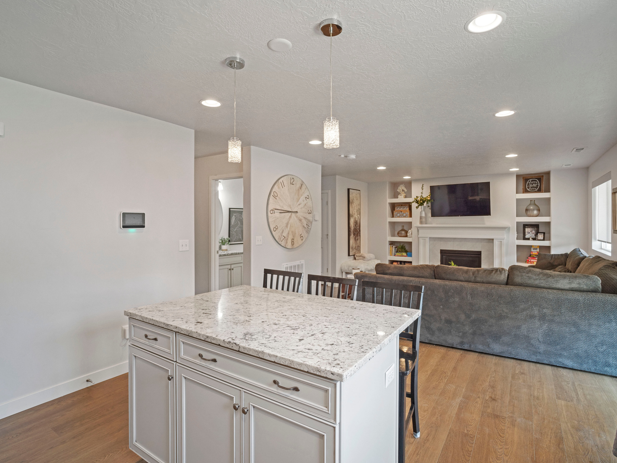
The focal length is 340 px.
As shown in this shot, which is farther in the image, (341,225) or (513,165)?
(341,225)

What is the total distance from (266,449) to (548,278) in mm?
3047

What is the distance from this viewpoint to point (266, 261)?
14.9 feet

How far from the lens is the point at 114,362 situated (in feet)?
9.86

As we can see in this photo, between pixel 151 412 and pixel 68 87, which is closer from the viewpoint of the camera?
pixel 151 412

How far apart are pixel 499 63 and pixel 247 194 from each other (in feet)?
10.1

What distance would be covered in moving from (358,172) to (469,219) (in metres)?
2.69

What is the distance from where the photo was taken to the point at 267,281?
4503mm

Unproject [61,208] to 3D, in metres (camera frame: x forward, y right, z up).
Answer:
(2.63, -1.87, 0.18)

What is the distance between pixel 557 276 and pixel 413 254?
4600mm

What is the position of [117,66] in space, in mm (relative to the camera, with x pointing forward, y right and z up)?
(2131, -1185, 1029)

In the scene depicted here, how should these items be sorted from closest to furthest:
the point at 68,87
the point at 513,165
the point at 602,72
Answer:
the point at 602,72
the point at 68,87
the point at 513,165

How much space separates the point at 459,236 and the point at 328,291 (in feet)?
12.5

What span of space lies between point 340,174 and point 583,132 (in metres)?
4.06

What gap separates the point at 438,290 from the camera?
3.45m

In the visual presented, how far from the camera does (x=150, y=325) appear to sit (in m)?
1.77

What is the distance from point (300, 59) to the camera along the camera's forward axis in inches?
78.6

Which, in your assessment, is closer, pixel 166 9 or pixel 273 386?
pixel 273 386

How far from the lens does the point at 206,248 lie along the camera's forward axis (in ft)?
16.5

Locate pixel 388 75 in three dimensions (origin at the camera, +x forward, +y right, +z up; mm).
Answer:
(2199, 531, 1037)

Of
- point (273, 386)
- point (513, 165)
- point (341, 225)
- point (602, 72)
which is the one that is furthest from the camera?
point (341, 225)

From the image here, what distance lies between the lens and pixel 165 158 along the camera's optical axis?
10.9 ft

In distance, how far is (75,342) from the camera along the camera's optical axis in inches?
108
